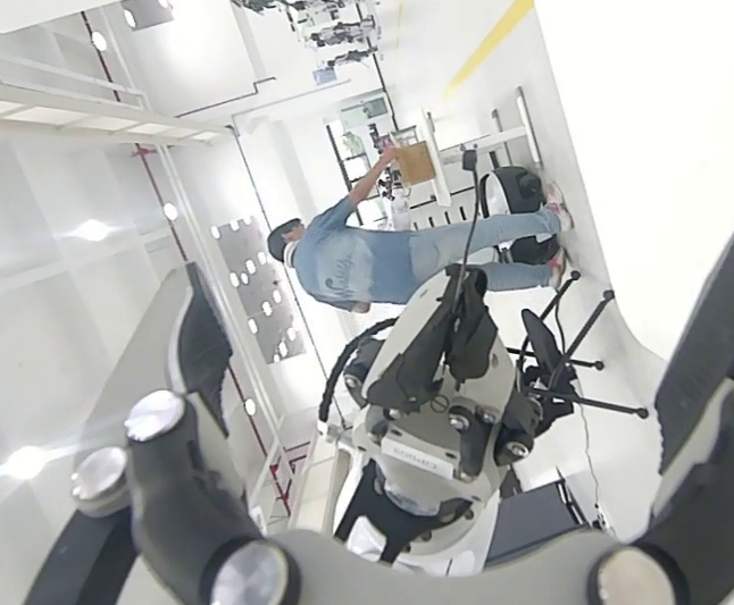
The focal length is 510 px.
Along the viewing direction, how far away is the point at (x=272, y=108)?

approx. 6.68 meters

What depth would a depth sensor at the camera report for the point at (x=98, y=261)?

approx. 5.92 meters

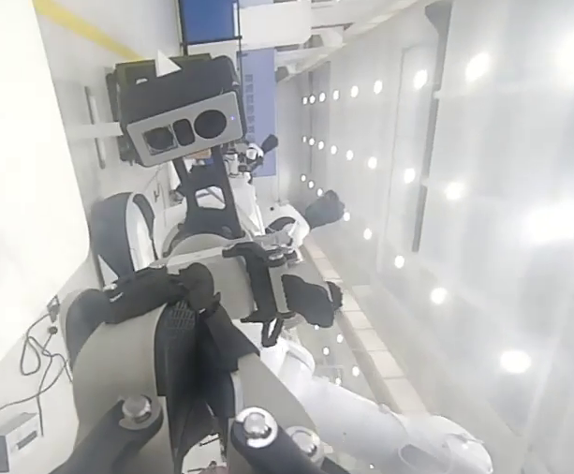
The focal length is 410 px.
Along the viewing direction, how far away is the point at (x=493, y=328)?

approx. 5.23 meters

What depth would a depth sensor at the camera report for the point at (x=474, y=219)?

approx. 5.61 meters

